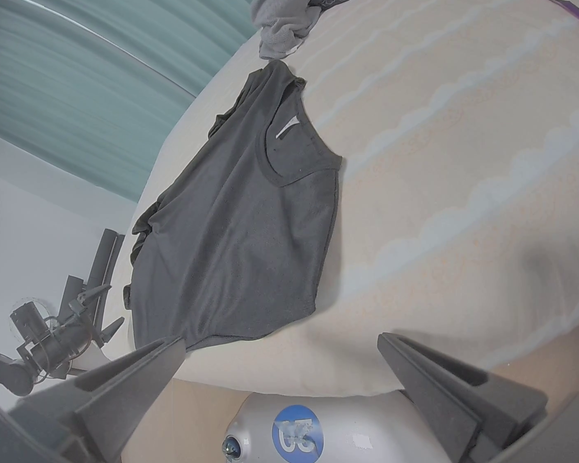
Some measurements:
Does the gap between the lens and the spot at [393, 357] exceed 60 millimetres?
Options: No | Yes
Yes
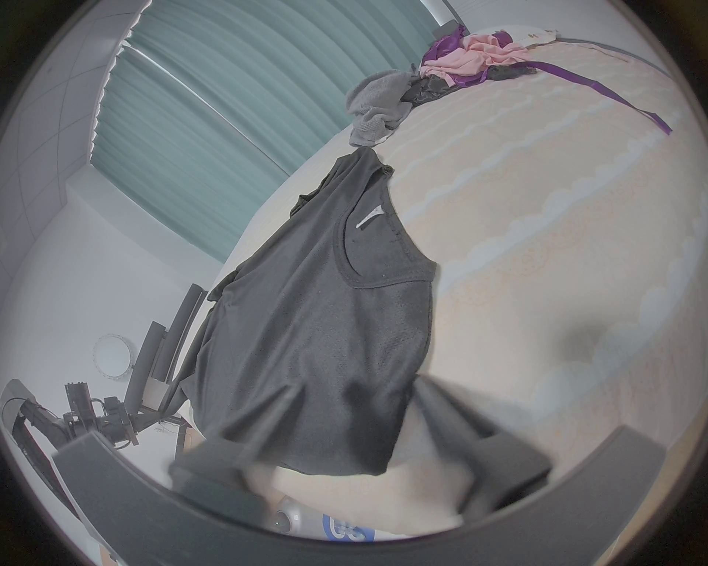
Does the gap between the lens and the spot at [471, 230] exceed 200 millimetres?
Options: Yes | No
No
